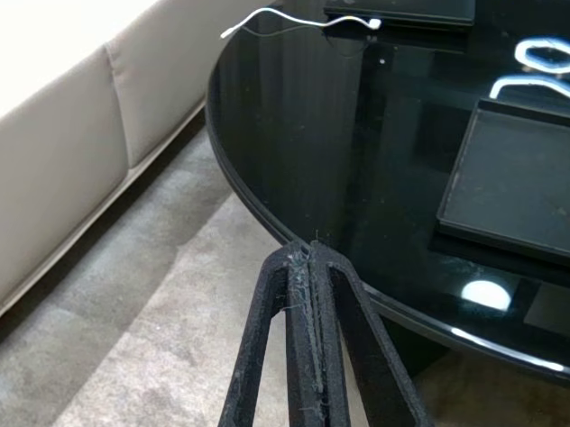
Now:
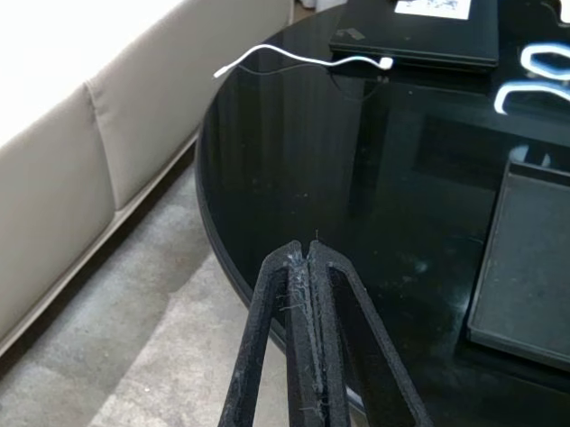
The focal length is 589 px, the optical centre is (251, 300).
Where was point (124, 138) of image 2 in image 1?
[137, 99]
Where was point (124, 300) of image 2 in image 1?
[136, 252]
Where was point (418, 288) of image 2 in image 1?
[398, 195]
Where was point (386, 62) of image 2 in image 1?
[374, 23]
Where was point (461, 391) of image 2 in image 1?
[430, 267]
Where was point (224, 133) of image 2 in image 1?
[231, 80]
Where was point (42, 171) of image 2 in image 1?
[66, 122]
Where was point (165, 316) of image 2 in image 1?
[174, 266]
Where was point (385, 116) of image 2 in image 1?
[373, 67]
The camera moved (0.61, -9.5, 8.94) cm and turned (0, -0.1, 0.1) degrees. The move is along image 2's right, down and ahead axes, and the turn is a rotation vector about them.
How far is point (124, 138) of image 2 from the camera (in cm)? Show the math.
Same point in image 1: (137, 99)
Lens distortion: small
With the camera's turn undone = (137, 99) rotated by (0, 0.1, -0.1) degrees = (138, 99)
Disparity in y = 99 − 138 = -39 px
Pixels from centre = 99 − 300 = -201 px
Depth = (focal length × move down − pixels from centre × move ahead) / disparity = (589 × (-9.5) − (-201) × 8.94) / (-39) = (-5595.5 − (-1796.94)) / (-39) = -3798.56 / (-39) = 97.4 cm
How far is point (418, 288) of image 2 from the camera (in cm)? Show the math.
Same point in image 1: (398, 195)
Lens distortion: small
With the camera's turn undone = (398, 195) rotated by (0, 0.1, -0.1) degrees = (399, 195)
Disparity in y = 195 − 288 = -93 px
Pixels from centre = 195 − 300 = -105 px
Depth = (focal length × move down − pixels from centre × move ahead) / disparity = (589 × (-9.5) − (-105) × 8.94) / (-93) = (-5595.5 − (-938.7)) / (-93) = -4656.8 / (-93) = 50.1 cm
